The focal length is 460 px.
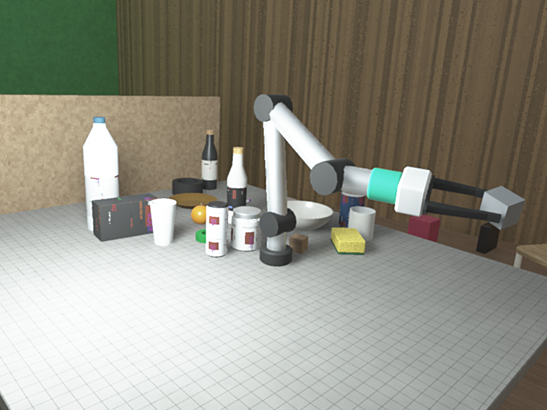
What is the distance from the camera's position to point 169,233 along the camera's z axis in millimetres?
1194

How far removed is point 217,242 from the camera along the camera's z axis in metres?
1.127

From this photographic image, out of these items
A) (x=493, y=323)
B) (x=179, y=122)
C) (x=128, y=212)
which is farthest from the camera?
(x=179, y=122)

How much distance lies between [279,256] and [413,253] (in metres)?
0.397

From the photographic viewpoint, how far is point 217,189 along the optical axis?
70.85 inches

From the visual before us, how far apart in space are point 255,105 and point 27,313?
2.069ft

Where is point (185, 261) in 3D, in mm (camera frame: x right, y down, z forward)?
(-213, 137, 1110)

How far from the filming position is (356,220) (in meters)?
1.303

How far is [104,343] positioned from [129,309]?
0.377ft

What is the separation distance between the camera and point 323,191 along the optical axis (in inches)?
32.90

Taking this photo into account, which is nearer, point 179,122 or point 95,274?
point 95,274

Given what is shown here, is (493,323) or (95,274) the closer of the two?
(493,323)

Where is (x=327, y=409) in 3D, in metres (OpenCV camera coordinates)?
(0.076, 0.288, 0.643)

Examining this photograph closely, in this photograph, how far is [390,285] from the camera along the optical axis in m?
1.040

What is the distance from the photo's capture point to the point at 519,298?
3.320 feet

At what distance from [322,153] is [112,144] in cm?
64.4

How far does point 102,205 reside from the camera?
118.4 centimetres

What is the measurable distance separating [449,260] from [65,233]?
3.407ft

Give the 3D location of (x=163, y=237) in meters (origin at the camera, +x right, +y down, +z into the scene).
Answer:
(-0.286, 0.084, 1.190)

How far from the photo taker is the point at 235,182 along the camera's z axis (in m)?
1.362

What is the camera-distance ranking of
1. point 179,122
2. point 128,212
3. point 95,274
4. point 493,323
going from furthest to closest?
point 179,122 > point 128,212 > point 95,274 > point 493,323

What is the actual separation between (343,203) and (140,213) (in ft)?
1.973
